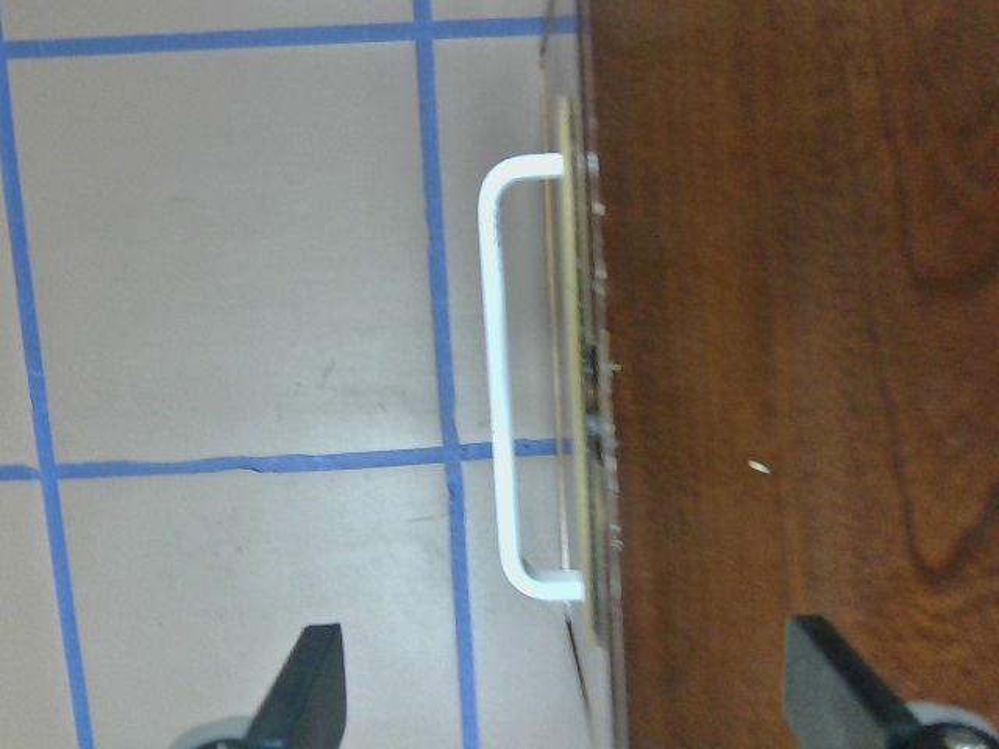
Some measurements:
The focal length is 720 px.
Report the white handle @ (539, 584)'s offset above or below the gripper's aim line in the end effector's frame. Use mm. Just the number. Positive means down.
37

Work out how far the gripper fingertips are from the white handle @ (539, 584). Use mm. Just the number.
124

